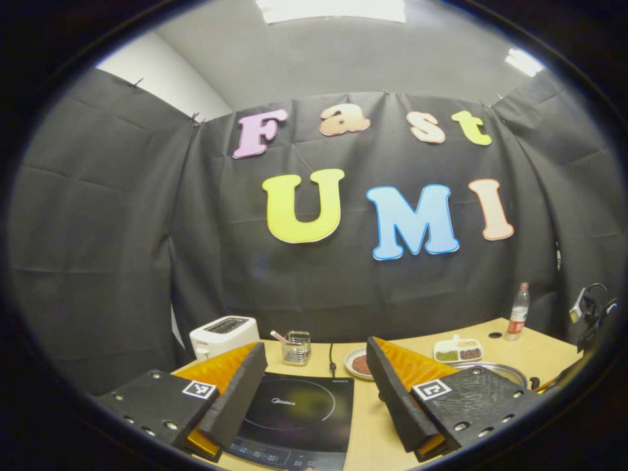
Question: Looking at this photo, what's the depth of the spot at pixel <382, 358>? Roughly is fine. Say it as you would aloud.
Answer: eleven centimetres

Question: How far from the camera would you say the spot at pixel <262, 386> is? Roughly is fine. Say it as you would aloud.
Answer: thirty-eight centimetres

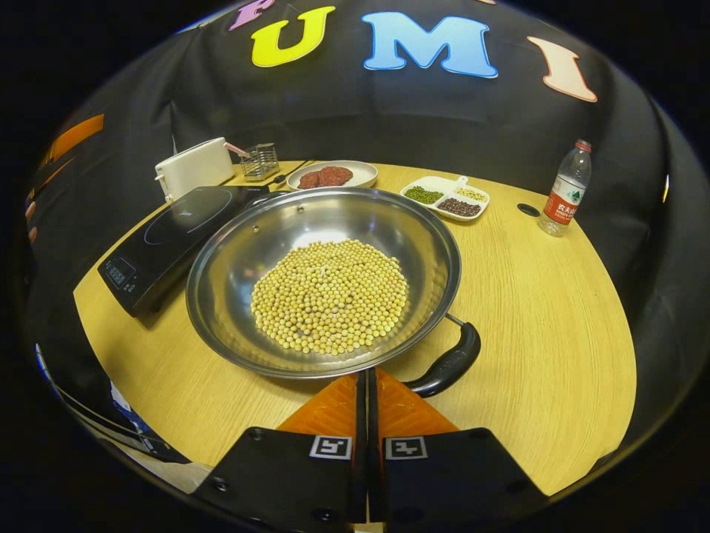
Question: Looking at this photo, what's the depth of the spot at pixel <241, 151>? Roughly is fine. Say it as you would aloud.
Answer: fifty-three centimetres

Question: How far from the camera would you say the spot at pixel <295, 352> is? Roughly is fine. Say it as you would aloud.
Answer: twenty-one centimetres

